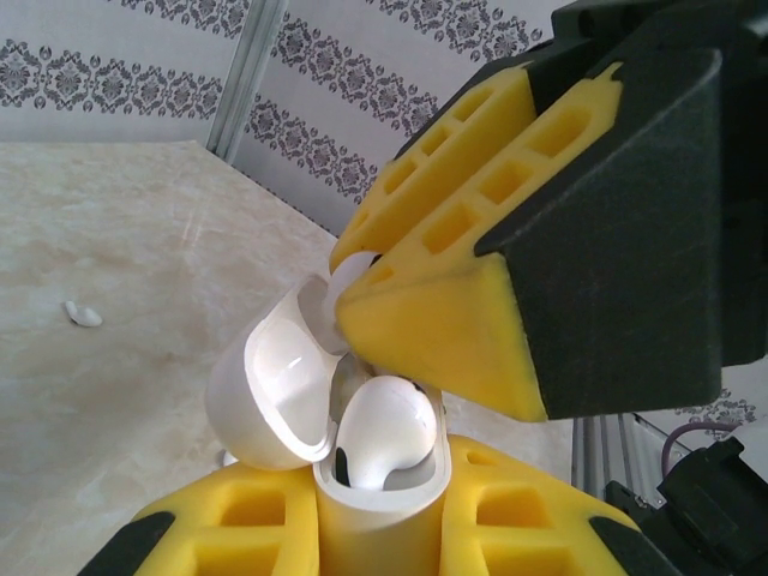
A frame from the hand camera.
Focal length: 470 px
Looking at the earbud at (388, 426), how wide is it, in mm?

around 14 mm

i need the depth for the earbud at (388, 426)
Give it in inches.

around 2.7 in

